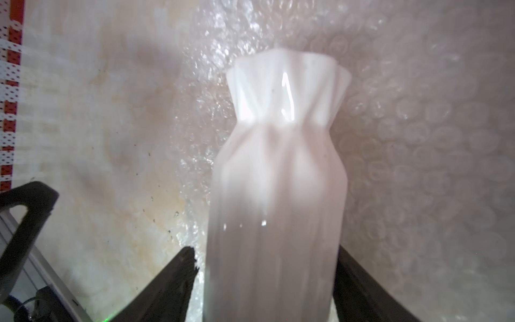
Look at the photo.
(1) What is the two-direction offset between the gripper axis and the bubble wrap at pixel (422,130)?
Solution: 0.081m right and 0.060m up, then it's aligned.
(2) From the camera, how far is the bubble wrap?
Solution: 0.090m from the camera.
